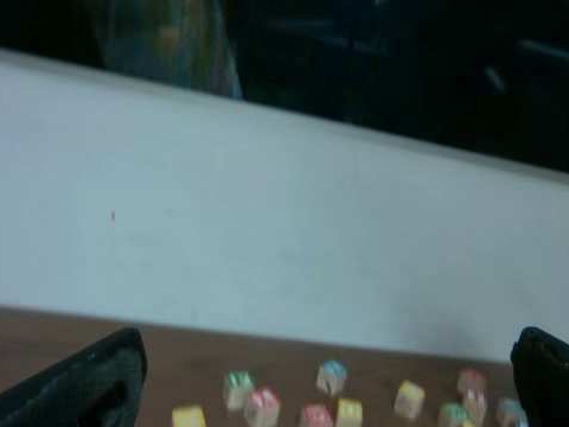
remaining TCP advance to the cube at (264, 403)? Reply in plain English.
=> 9.3 in from the fingertips.
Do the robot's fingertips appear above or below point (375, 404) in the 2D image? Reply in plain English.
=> In the 2D image, the robot's fingertips are above point (375, 404).
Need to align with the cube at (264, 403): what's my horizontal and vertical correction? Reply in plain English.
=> You'd go 2.8 in left and 12.9 in down.
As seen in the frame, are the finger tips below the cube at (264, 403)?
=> No.
